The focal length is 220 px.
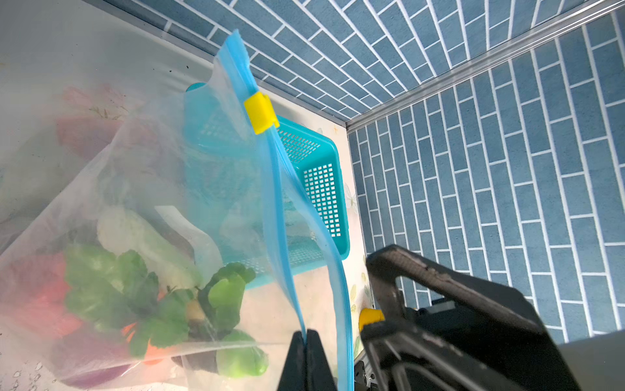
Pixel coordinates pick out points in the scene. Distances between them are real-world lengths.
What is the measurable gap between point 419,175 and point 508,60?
1.112 ft

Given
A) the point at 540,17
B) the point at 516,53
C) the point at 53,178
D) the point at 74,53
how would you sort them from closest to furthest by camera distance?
the point at 53,178 < the point at 74,53 < the point at 540,17 < the point at 516,53

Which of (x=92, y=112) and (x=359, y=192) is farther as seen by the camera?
(x=359, y=192)

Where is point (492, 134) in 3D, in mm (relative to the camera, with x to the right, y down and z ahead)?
(524, -206, 609)

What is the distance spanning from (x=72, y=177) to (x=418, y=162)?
824mm

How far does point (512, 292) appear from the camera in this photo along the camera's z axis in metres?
0.097

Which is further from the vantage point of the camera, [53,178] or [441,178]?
[441,178]

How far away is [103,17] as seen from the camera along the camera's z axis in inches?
12.31

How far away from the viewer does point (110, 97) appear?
0.305m

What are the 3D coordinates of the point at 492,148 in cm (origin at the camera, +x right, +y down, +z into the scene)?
(52.7, -17.1, 61.0)

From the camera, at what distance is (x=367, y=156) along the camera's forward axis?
84.9cm

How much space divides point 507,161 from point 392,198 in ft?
1.045

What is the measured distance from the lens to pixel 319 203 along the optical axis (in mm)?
548

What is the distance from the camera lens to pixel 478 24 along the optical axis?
0.491 m

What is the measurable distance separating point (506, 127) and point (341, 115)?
47.5 centimetres

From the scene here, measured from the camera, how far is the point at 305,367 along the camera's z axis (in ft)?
0.238

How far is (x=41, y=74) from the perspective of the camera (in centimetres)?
26.0
